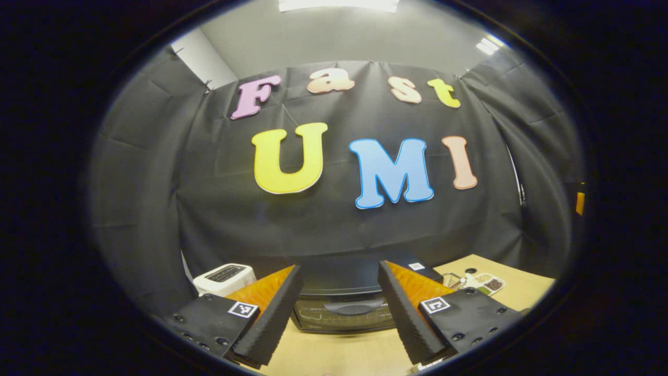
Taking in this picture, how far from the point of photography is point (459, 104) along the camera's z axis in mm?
777

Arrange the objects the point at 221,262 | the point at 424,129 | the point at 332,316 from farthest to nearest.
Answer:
the point at 424,129 → the point at 221,262 → the point at 332,316

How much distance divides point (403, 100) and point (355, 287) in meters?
1.012

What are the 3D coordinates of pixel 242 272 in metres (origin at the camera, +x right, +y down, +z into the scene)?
(-0.319, 0.319, 0.448)

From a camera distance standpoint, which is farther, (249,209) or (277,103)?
(277,103)

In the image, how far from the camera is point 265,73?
33.77 inches

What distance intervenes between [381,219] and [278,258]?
48.5 centimetres

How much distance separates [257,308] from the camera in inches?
2.50

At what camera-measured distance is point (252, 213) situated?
66.2cm

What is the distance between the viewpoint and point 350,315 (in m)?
0.241

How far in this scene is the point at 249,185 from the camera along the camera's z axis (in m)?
0.673

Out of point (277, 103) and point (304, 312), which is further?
point (277, 103)

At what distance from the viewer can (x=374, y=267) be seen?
39.8 cm

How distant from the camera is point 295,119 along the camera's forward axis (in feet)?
2.453

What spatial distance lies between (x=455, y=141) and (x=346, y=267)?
0.906m

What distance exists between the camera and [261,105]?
30.91 inches

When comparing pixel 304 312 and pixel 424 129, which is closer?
pixel 304 312

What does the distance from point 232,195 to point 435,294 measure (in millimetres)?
793

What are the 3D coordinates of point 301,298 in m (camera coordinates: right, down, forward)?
(-0.072, 0.264, 0.284)

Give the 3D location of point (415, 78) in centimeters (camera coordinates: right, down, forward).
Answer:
(56.5, -89.4, 81.4)

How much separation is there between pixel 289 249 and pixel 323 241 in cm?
15.6

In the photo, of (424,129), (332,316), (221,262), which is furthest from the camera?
(424,129)

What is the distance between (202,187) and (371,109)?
0.969 metres
